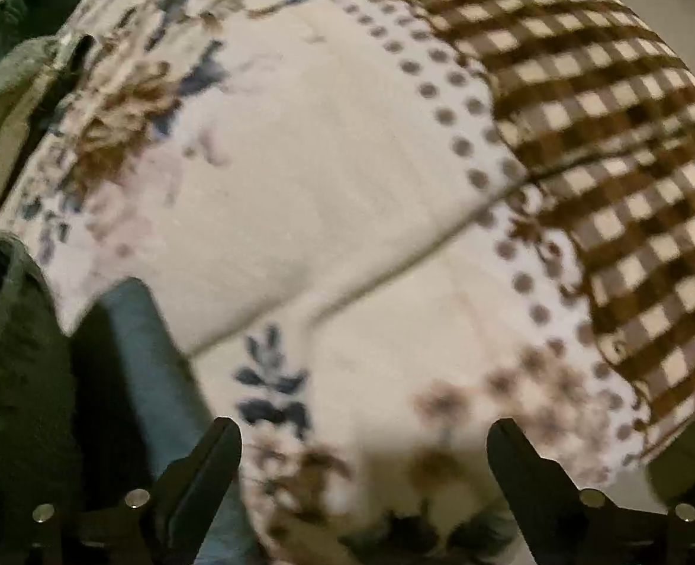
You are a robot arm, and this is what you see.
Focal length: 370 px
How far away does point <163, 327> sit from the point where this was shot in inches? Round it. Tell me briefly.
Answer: The camera is 9 inches from point <163, 327>.
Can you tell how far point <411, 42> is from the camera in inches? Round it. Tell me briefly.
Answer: Estimated at 8 inches.
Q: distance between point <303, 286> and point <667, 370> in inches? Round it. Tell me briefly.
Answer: It comes to 8 inches.
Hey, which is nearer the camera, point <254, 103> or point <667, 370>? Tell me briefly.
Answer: Should be point <667, 370>.
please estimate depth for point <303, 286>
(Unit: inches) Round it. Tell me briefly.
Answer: About 8 inches.
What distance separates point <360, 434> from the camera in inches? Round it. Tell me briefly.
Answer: Roughly 7 inches.
